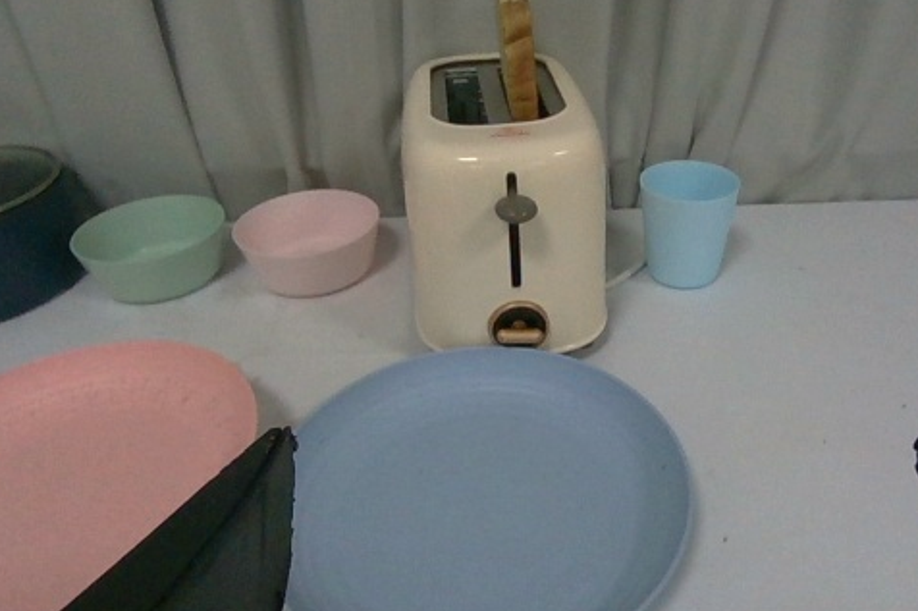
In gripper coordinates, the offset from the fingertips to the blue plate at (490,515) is 2 centimeters left, 26 centimeters down and 22 centimeters forward.
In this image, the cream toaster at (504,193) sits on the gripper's left.
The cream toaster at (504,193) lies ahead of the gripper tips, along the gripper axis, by 35 centimeters.
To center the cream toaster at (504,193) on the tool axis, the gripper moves 2 centimeters left and 13 centimeters down.
